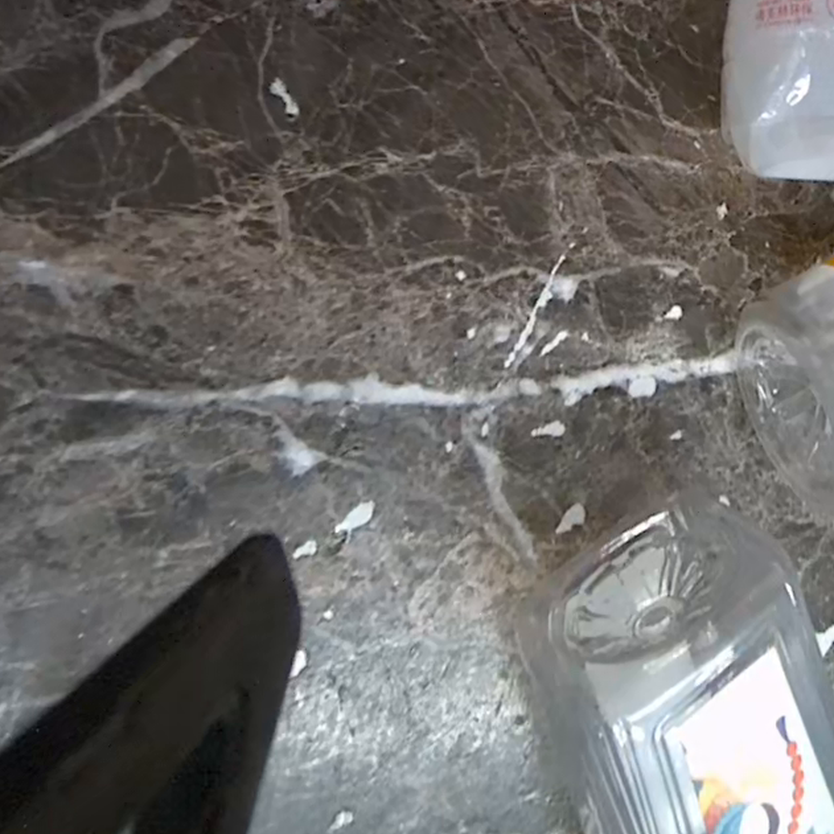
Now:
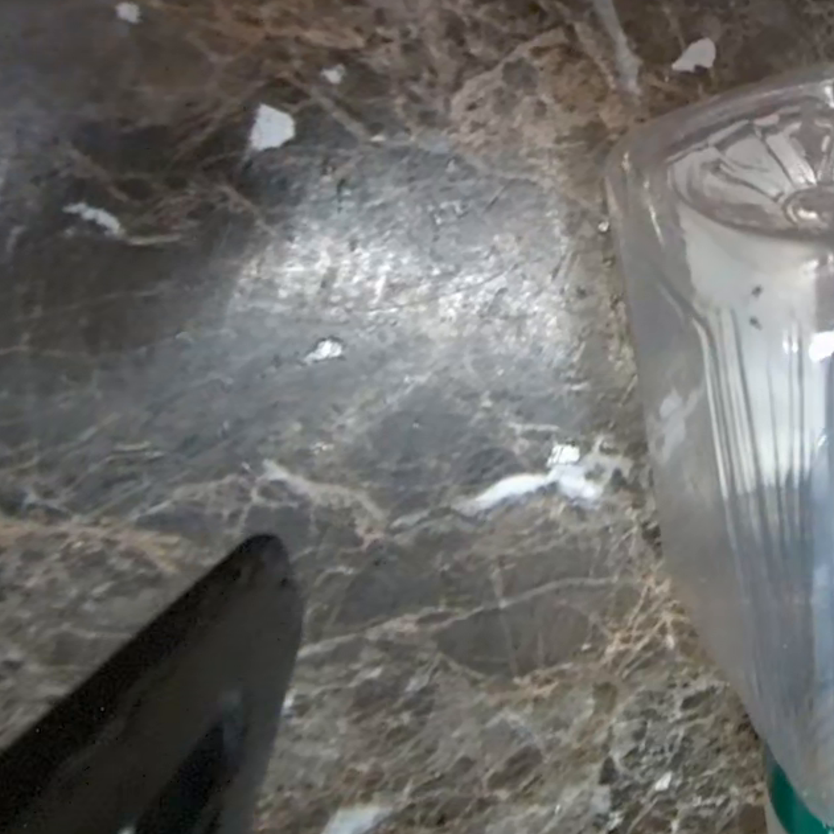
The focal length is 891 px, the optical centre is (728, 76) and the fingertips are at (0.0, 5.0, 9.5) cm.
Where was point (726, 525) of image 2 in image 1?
out of view
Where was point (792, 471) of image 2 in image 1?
[647, 825]
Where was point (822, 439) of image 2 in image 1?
[660, 796]
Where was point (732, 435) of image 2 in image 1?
[615, 811]
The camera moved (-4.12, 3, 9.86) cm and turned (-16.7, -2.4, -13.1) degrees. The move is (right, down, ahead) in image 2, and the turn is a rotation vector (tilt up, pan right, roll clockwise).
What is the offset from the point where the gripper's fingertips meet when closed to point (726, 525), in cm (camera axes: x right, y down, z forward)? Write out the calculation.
In image 1: out of view, so can't triangulate
Depth by eye ≈ 12.6 cm
Right of the camera ≈ 0.0 cm
Down from the camera ≈ 6.0 cm
From the fingertips = (right, down, depth) - fingertips = (0.0, 6.0, 12.6) - (0.0, 5.0, 9.5) = (0.0, 1.0, 3.1) cm
Between the fingers? no
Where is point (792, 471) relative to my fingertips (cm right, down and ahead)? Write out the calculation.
In image 1: (647, 825)
Lens distortion: small
Without the rotation = (647, 825) rotated by (16.7, 2.4, 13.1) degrees = (582, 434)
Shift in x = 582 - 792 = -210 px
Pixels from centre = 582 - 728 = -146 px
Depth = (focal length × move right - pixels from centre × move ahead) / shift = (891 × (-4.12) - (-146) × 9.86) / (-210) = (-3670.92 - (-1439.56)) / (-210) = -2231.36 / (-210) = 10.6 cm
Right of the camera ≈ 0.8 cm
Down from the camera ≈ 4.4 cm
From the fingertips = (right, down, depth) - fingertips = (0.8, 4.4, 10.6) - (0.0, 5.0, 9.5) = (0.8, -0.6, 1.1) cm
Between the fingers? maybe
